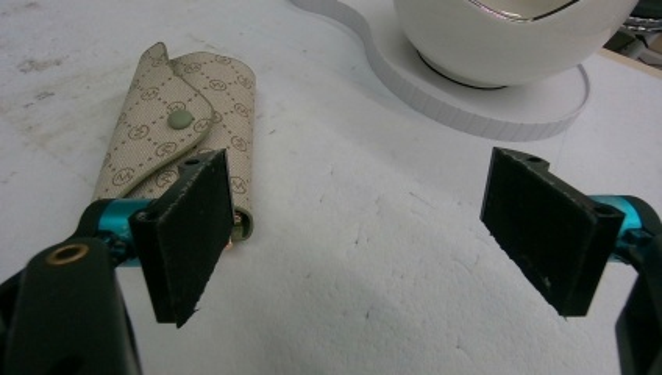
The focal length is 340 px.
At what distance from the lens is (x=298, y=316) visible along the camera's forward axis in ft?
0.433

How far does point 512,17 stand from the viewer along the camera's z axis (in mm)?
165

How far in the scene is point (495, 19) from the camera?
166 millimetres

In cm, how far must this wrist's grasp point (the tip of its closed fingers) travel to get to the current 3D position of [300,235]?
5.0

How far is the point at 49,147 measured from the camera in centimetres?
16.3

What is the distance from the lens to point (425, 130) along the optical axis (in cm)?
21.2

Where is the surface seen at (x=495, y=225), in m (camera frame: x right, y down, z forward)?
(0.050, 0.012, 0.103)

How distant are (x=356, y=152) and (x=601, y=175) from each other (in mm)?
157

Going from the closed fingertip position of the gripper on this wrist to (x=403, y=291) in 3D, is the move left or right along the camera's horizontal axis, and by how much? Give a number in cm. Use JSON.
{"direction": "right", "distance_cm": 2.2}

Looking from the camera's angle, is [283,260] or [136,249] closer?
[136,249]

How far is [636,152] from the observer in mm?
231

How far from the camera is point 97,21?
9.30 inches

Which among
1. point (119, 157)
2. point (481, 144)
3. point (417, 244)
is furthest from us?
point (481, 144)

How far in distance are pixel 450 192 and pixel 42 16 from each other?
0.293m

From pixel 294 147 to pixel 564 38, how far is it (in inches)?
5.87

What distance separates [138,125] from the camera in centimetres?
14.2

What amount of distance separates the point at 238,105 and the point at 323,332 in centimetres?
11.4

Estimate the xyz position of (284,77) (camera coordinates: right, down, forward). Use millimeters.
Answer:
(-30, -72, 224)

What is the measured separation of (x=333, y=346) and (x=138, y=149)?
4.26 inches

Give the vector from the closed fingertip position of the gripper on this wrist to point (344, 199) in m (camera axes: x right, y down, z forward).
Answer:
(-0.002, -0.001, 0.058)

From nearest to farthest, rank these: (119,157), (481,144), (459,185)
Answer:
(119,157) → (459,185) → (481,144)

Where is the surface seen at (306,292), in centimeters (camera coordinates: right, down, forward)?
(-1.0, 4.3, 13.8)

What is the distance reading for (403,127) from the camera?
0.692 ft

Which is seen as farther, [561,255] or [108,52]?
[108,52]

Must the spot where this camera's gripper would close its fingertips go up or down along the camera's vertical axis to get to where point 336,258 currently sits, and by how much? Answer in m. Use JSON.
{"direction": "down", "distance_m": 0.025}

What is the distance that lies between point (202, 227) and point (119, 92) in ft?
0.497
